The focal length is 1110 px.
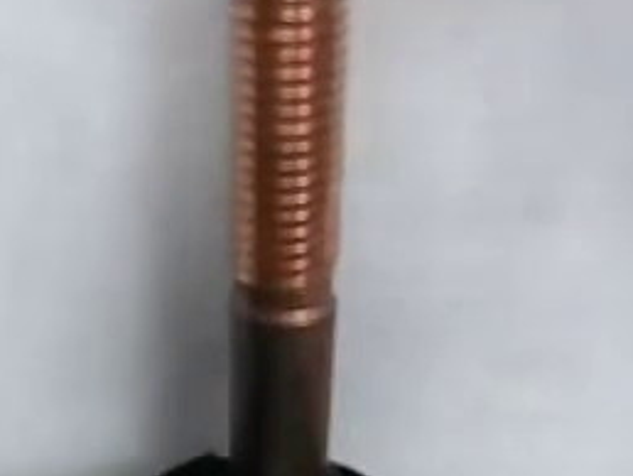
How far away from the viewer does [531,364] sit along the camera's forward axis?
138 millimetres

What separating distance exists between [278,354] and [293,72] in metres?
0.028

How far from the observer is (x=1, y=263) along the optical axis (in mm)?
113

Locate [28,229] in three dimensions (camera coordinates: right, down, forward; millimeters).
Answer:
(-29, -1, 113)

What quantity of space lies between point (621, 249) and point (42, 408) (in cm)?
7.1

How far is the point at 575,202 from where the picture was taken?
12.9 cm

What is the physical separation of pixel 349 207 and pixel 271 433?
0.027 metres

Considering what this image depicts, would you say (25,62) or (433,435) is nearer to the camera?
(25,62)

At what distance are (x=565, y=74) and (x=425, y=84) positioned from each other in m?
0.016

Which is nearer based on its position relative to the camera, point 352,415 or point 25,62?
point 25,62

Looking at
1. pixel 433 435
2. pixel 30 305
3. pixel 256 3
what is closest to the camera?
pixel 256 3

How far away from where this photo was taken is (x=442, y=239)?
4.98 inches

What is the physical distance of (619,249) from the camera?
0.438 ft

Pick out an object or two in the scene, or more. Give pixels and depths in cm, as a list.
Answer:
- bolt (288, 239): 10.3 cm

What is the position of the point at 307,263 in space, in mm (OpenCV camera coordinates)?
(-1, 2, 104)

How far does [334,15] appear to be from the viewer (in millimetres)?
96

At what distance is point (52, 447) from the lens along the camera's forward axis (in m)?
0.126

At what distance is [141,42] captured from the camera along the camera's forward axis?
0.107 meters
